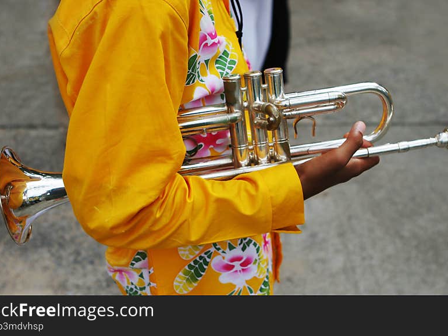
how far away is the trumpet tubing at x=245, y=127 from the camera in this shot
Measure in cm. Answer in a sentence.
The trumpet tubing at x=245, y=127 appears at a camera distance of 86.1 cm.
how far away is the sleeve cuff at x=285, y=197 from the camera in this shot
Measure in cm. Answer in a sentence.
The sleeve cuff at x=285, y=197 appears at a camera distance of 81.7 cm.
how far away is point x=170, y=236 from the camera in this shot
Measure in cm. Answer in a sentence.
Point x=170, y=236 appears at a camera distance of 78.5 cm.
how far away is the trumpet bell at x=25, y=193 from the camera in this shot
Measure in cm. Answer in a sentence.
The trumpet bell at x=25, y=193 appears at a camera distance of 90.9 cm.
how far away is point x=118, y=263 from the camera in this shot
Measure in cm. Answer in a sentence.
Point x=118, y=263 appears at a camera distance of 90.5 cm.
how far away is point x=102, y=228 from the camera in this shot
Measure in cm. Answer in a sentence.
Point x=102, y=228 appears at a camera distance of 76.1 cm.
